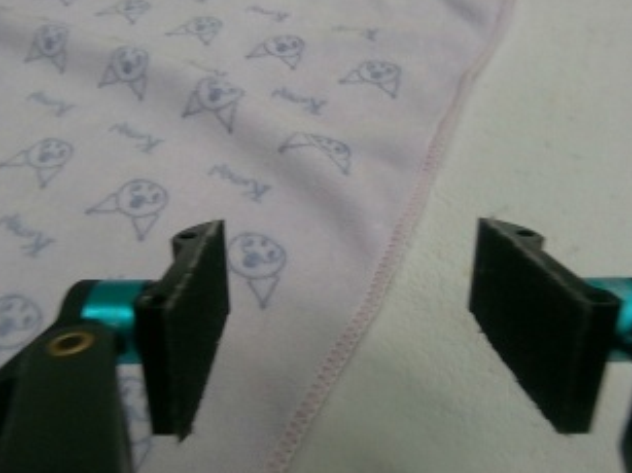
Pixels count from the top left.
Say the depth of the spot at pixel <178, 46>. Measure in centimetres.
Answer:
around 23.5 centimetres
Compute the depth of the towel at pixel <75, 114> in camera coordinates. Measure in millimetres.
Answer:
around 204 millimetres
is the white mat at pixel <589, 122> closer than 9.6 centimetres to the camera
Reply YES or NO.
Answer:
NO
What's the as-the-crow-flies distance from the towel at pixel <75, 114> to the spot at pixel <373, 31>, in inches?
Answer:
around 6.1 inches
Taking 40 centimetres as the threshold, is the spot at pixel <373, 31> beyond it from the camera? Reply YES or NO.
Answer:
NO
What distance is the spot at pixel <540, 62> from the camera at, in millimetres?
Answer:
around 217 millimetres
